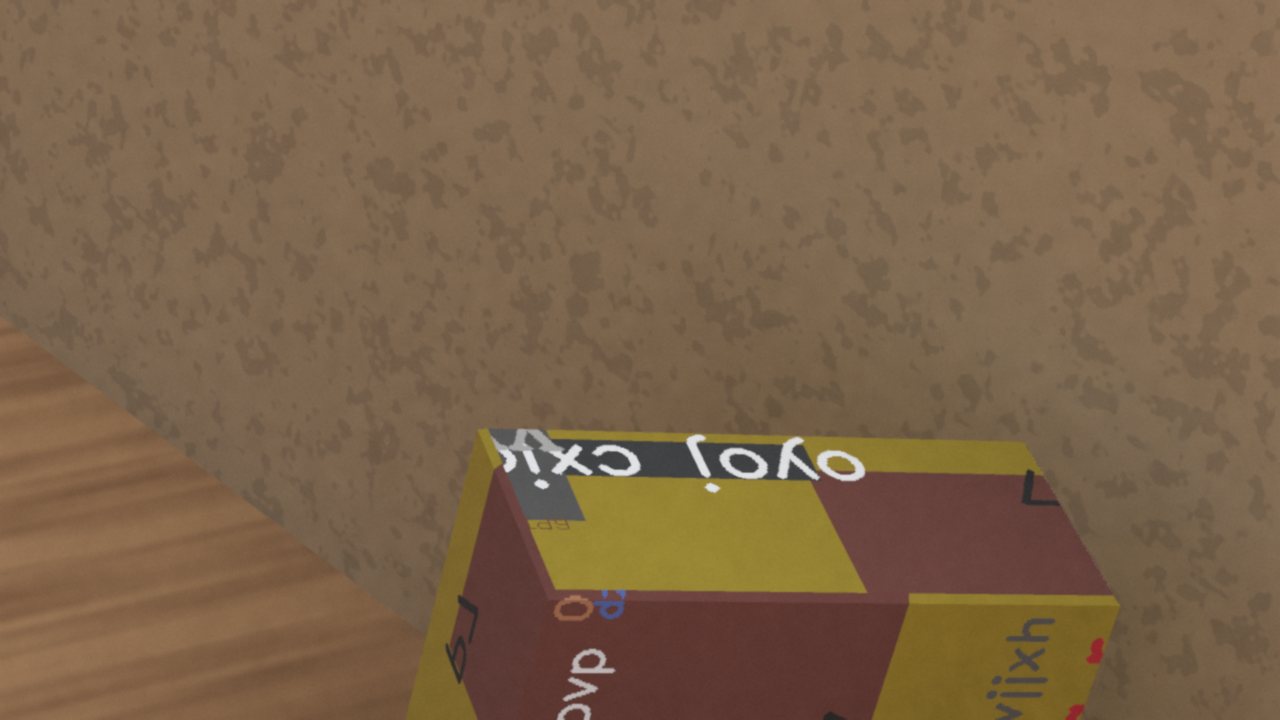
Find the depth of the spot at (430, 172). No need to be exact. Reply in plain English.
565 mm, roughly.

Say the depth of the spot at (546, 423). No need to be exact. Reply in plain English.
Estimated at 564 mm.

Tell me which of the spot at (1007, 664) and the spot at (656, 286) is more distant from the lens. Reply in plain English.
I think the spot at (656, 286).

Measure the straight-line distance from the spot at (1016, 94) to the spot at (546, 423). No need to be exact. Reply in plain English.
Close to 96 mm.

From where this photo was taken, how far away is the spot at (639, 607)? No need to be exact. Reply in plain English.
Looks like 452 mm.

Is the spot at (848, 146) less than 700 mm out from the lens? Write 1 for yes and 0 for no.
1

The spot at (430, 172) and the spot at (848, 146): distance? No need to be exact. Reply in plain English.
Best guess: 72 mm.

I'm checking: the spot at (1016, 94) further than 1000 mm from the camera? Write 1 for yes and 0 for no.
0

